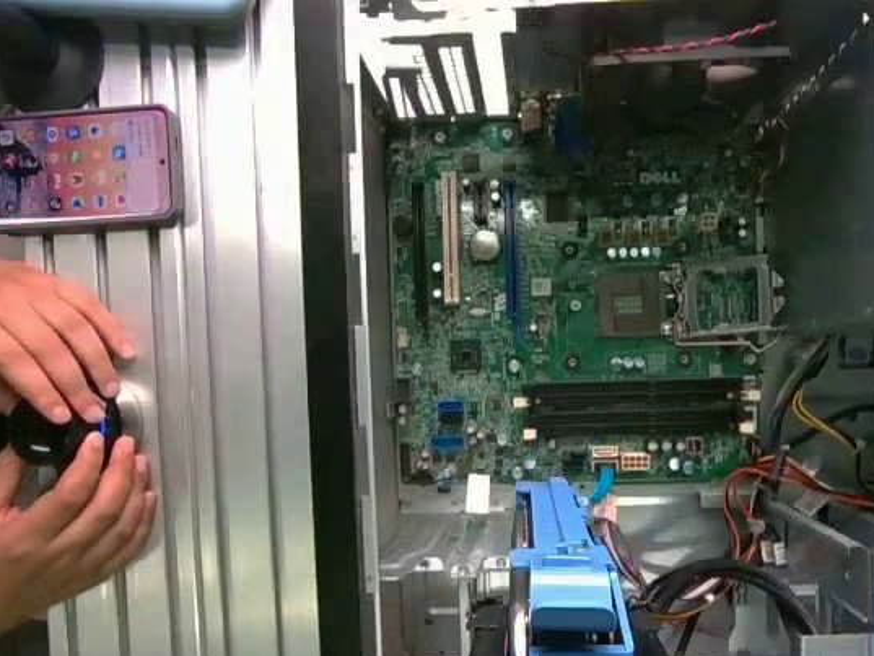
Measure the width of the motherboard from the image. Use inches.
approximately 9.7 inches

